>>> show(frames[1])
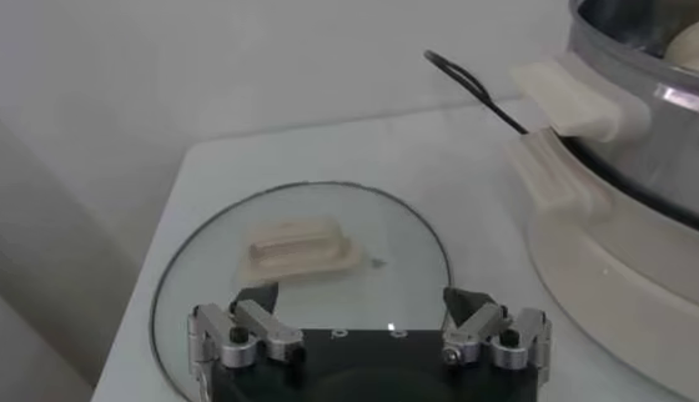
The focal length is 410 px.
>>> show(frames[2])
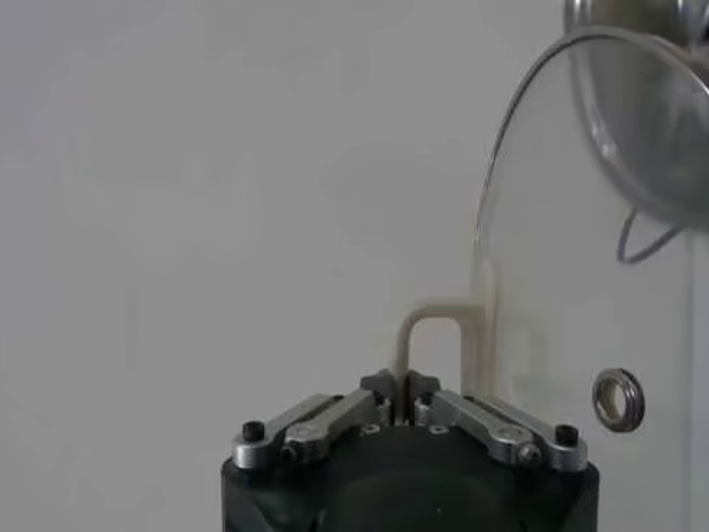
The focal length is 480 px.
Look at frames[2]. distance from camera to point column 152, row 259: 51.7 cm
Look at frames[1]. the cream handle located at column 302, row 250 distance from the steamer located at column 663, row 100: 27.5 cm
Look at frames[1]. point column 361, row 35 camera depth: 53.7 cm
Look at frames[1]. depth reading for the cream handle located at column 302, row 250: 36.9 cm
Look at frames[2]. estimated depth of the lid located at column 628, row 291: 51.0 cm
